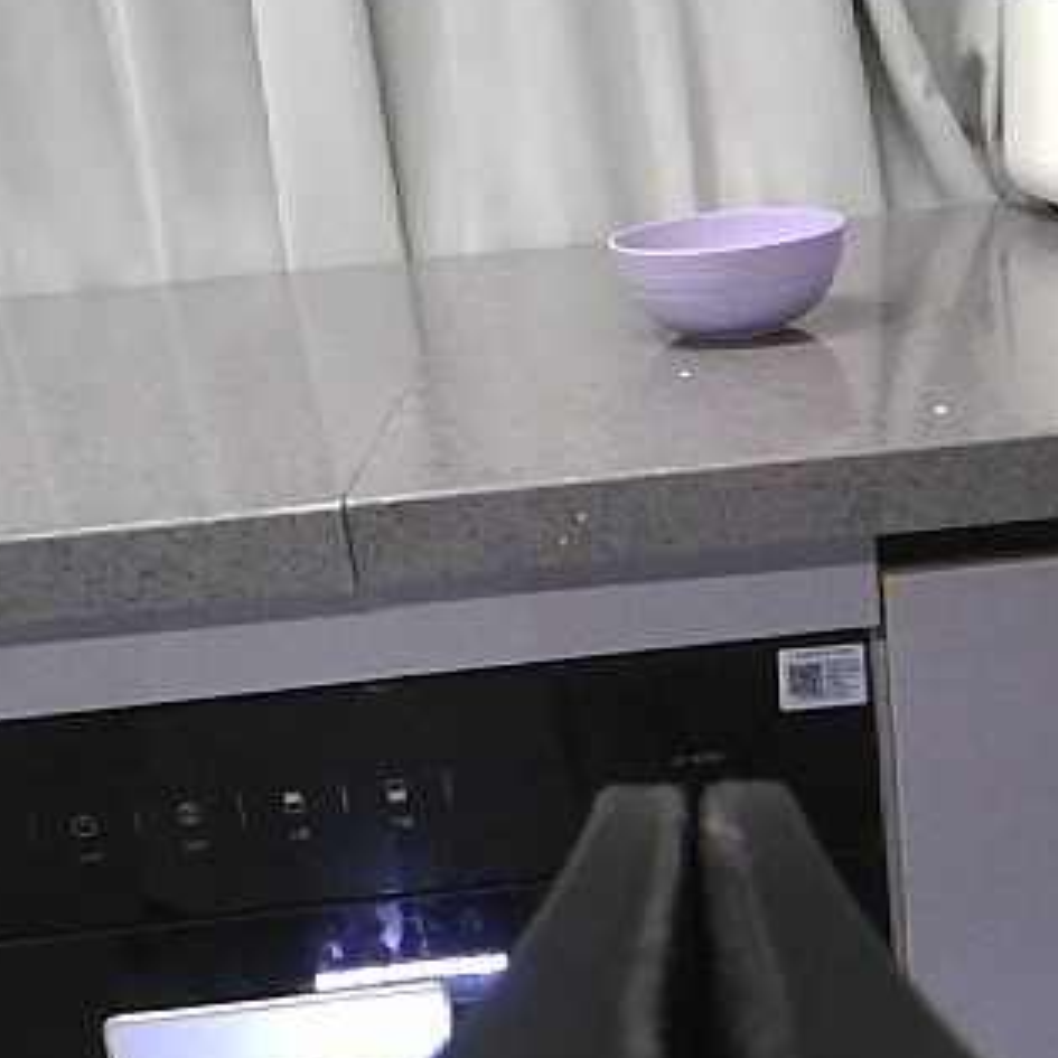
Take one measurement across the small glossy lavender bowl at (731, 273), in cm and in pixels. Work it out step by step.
Actual span ≈ 11.4 cm
Edges: (626, 273), (834, 273)
Span in pixels = 834 - 626 = 208 px
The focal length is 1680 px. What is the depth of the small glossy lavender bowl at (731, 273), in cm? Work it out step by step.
Distance from the camera = focal length · actual span / span in pixels = 1680 · 11.4 / 208 = 92.1 cm
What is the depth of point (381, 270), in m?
1.307
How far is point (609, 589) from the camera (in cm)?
74.6
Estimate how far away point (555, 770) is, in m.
0.779
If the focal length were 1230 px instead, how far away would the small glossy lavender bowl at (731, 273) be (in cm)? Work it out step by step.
Distance from the camera = focal length · actual span / span in pixels = 1230 · 11.4 / 208 = 67.4 cm
